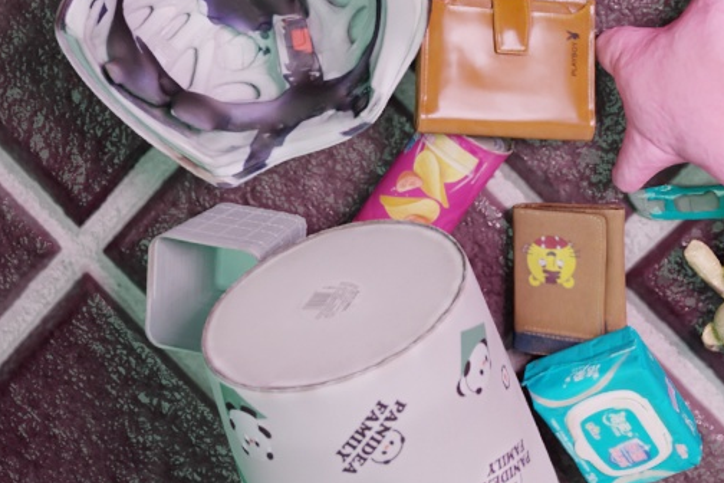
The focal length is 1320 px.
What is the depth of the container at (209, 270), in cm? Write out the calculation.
Edge pixels: (278, 211), (155, 346)
True size ≈ 14.1 cm
Size in pixels = sqrt((278 - 155)^2 + (346 - 211)^2) = 183 px
Distance from the camera = focal length * true size / size in pixels = 1320 * 14.1 / 183 = 101.7 cm
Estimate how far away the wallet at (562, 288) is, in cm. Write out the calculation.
Edge pixels: (549, 202), (549, 353)
True size ≈ 11.5 cm
Size in pixels = 353 - 202 = 151 px
Distance from the camera = focal length * true size / size in pixels = 1320 * 11.5 / 151 = 100.5 cm
